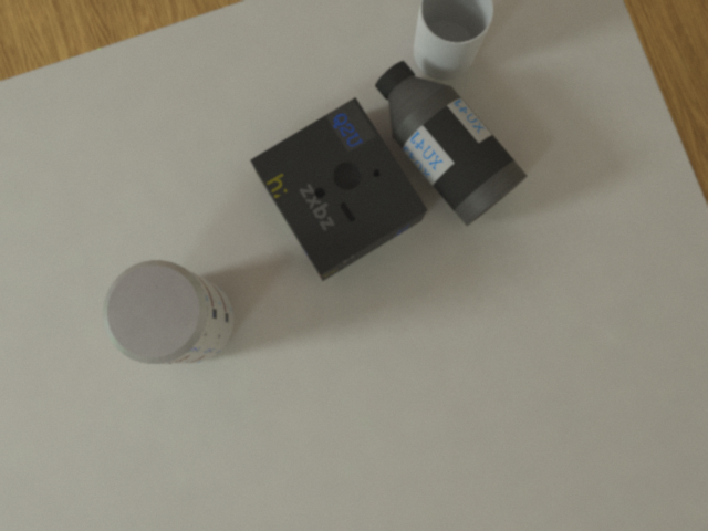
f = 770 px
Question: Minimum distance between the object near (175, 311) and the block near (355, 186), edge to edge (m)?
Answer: 0.070 m

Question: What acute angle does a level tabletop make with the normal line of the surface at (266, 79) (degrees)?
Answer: 90 deg

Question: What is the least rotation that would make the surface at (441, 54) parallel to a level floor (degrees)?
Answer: 89 deg

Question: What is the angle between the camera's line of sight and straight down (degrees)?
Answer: 7 deg

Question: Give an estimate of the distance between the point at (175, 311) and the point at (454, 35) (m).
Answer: 0.325 m

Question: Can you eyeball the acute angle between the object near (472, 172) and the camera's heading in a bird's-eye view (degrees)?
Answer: 41 deg

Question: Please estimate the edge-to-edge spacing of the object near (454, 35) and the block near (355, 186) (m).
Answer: 0.065 m

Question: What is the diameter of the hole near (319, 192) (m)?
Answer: 0.008 m

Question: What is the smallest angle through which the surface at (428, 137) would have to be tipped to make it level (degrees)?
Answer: 32 deg

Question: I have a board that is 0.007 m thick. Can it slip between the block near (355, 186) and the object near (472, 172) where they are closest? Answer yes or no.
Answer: Yes

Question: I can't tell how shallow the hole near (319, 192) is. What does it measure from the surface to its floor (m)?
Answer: 0.011 m

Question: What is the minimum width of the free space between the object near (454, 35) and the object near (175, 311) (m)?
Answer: 0.239 m

